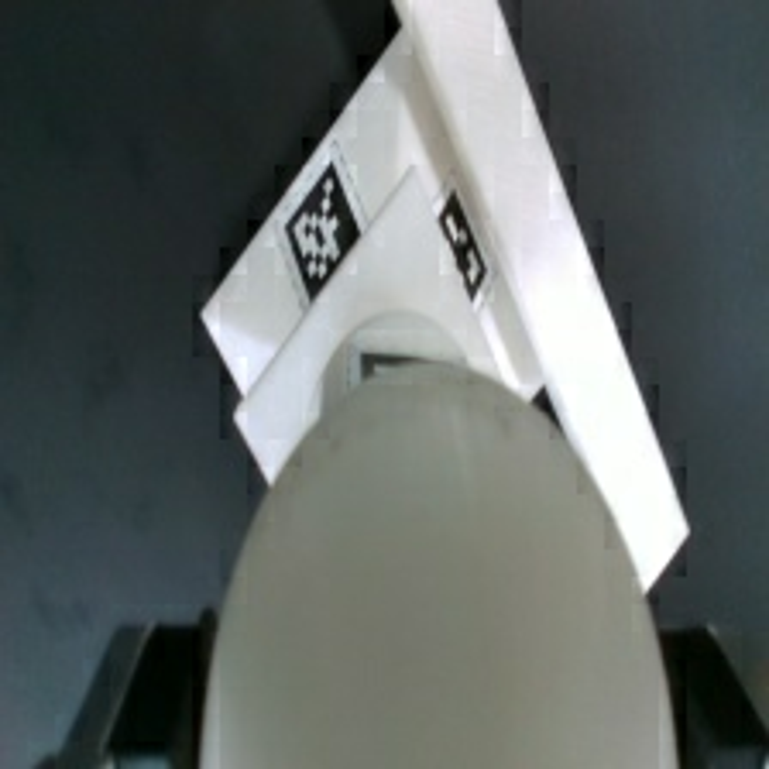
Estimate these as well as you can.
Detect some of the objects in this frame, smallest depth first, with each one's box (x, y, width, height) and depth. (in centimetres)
- white plastic part: [237, 172, 281, 309], 13.5 cm
- white plastic part: [395, 0, 292, 587], 15.7 cm
- white plastic part: [203, 34, 339, 364], 17.7 cm

